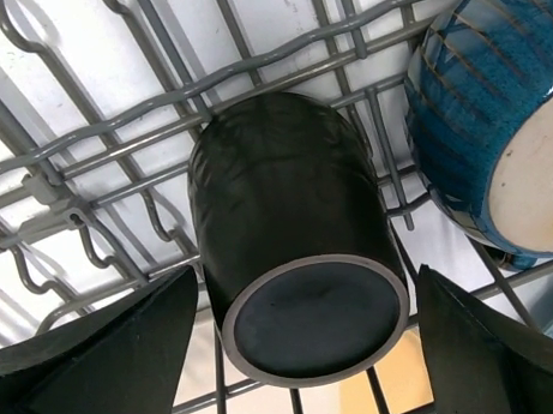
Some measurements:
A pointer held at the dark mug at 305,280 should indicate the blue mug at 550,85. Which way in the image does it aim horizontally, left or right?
right
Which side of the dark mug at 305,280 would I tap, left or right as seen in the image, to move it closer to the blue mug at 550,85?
left
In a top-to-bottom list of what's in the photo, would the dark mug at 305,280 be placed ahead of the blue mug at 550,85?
no
